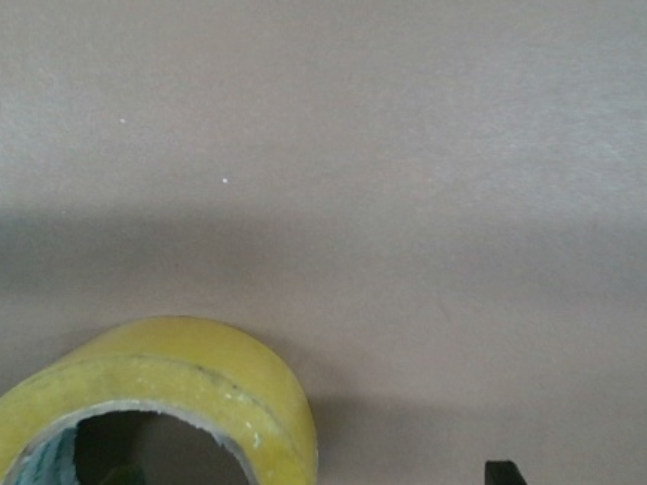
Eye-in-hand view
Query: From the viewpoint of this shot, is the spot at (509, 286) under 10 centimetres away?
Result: No.
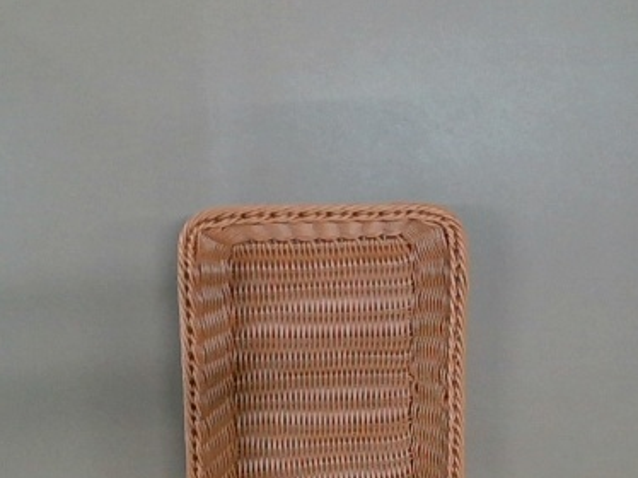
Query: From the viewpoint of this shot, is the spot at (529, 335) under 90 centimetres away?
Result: Yes.
